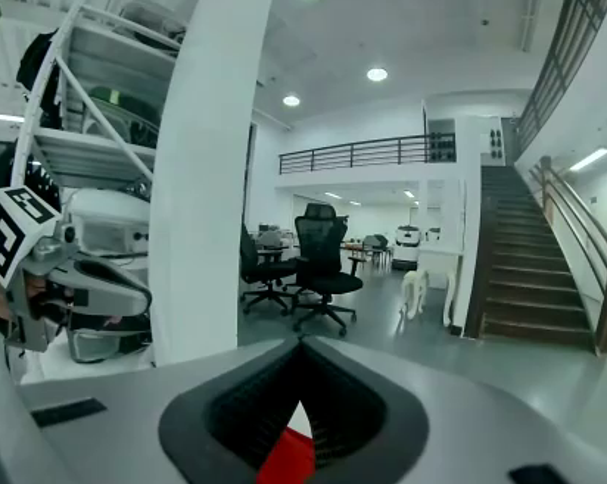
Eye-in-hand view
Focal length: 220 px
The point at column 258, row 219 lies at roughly 23 ft from the camera.
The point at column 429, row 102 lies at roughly 17 ft from the camera.
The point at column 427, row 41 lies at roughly 12 ft from the camera.
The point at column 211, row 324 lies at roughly 2 ft from the camera.
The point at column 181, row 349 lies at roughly 2 ft from the camera.
